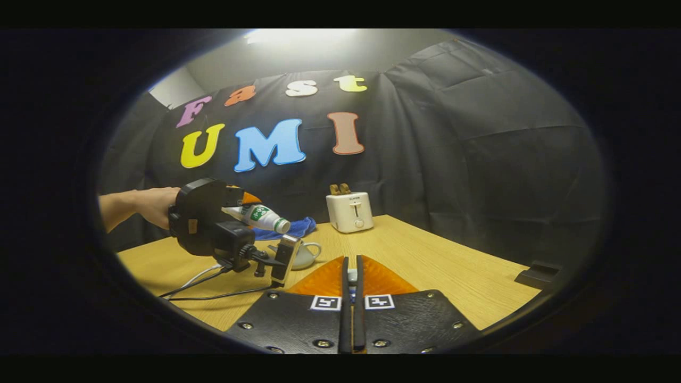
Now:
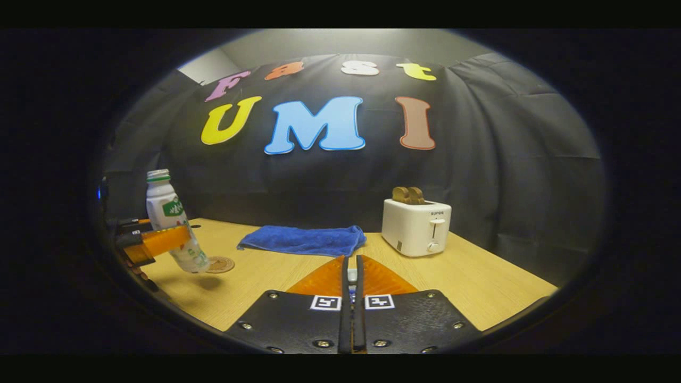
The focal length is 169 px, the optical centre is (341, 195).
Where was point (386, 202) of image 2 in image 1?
[327, 197]
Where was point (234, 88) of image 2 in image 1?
[200, 114]
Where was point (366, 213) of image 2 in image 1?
[315, 207]
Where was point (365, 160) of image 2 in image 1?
[308, 168]
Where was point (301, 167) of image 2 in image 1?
[263, 179]
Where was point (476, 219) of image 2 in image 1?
[408, 202]
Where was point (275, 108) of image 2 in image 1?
[237, 134]
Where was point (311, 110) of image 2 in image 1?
[264, 134]
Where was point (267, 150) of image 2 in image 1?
[236, 169]
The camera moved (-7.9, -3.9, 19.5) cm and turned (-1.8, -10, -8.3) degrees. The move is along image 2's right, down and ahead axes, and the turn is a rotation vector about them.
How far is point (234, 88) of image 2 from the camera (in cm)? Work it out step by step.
Same point in image 1: (200, 114)
Lens distortion: too large to triangulate
Depth ~ 62.3 cm
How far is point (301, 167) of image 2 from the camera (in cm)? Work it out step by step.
Same point in image 1: (263, 179)
Lens distortion: small
With the camera's turn undone = (263, 179) rotated by (1.8, 10, 8.3) degrees = (299, 166)
Shift in x = 299 - 301 = -2 px, too small to triangulate
Depth ~ 58.2 cm
